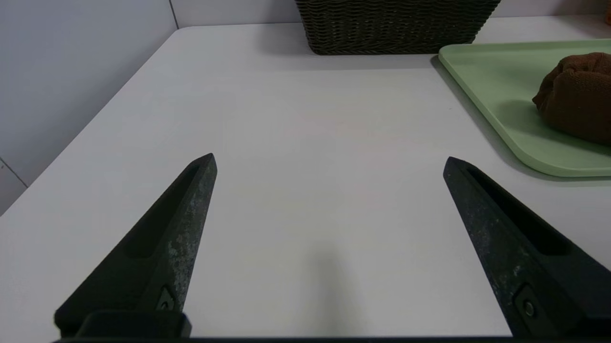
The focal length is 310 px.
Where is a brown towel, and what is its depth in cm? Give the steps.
Location: (571, 100)
Opposite edges: (571, 55), (571, 134)
Size in the image = 134 - 55 = 79 px
Physical size ≈ 6.9 cm
Depth = focal length · physical size / size in the image = 310 · 6.9 / 79 = 27.1 cm
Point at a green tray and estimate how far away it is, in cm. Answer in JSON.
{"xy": [499, 72], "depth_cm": 39.2}
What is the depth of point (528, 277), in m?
0.08
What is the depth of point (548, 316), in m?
0.07
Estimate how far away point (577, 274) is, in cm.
6.9
